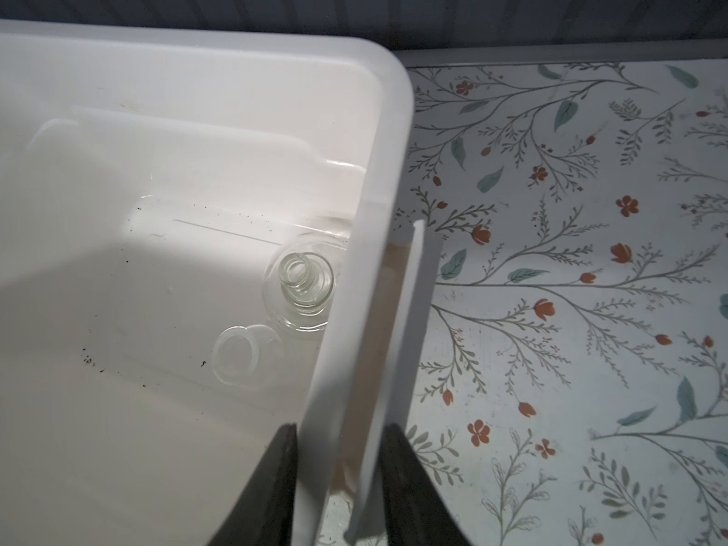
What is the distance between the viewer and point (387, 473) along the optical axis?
80 millimetres

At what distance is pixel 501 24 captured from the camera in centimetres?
32.4

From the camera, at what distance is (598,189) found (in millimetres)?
279

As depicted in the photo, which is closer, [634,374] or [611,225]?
[634,374]

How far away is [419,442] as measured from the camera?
0.251m

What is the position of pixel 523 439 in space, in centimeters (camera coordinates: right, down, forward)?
(11.7, 11.6, 24.4)

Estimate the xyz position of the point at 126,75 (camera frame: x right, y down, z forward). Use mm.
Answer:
(-141, -109, 170)

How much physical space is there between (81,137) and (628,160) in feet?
1.560

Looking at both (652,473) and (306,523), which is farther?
(652,473)

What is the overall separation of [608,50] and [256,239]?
1.251ft

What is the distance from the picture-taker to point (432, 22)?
327mm

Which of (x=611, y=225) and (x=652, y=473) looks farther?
(x=611, y=225)

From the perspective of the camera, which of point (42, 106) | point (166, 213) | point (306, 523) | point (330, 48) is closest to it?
point (306, 523)

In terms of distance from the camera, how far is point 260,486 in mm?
67

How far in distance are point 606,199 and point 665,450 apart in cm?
17.8

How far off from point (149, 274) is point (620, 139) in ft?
1.517

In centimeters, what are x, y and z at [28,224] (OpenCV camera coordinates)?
(-30.4, -4.1, 25.6)

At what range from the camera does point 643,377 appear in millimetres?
245

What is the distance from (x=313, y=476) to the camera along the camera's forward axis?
0.313 feet

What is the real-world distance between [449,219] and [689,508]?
24.3cm

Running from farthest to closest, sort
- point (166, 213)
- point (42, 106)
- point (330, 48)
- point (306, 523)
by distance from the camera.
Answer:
1. point (166, 213)
2. point (42, 106)
3. point (330, 48)
4. point (306, 523)

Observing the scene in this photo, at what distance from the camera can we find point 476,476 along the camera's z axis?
9.52 inches

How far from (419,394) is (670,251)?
0.730ft
